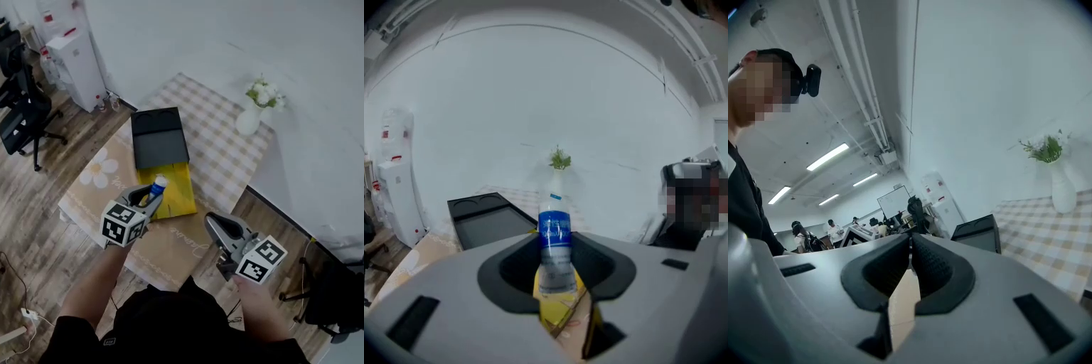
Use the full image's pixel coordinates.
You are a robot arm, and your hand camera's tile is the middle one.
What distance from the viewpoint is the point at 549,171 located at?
731mm

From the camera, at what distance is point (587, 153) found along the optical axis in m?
0.712

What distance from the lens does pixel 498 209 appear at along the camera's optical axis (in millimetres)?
359

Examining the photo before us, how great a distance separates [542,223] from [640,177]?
1116 millimetres

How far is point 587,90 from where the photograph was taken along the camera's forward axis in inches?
22.91

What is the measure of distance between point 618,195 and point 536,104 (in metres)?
0.964

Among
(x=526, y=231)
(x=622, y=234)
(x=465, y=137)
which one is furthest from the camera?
(x=622, y=234)

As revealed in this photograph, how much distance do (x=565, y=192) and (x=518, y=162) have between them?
1.279 ft

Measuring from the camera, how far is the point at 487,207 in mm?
336

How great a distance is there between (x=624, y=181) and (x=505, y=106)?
1.082m

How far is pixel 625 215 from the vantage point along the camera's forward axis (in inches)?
35.36

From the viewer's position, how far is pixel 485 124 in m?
0.618

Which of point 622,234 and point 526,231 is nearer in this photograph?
point 526,231

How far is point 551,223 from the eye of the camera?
0.337ft

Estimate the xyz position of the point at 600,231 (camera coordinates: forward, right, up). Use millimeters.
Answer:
(927, 529, -489)

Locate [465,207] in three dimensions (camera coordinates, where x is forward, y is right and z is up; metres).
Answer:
(0.299, -0.261, -0.084)

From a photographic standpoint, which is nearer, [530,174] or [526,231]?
[526,231]
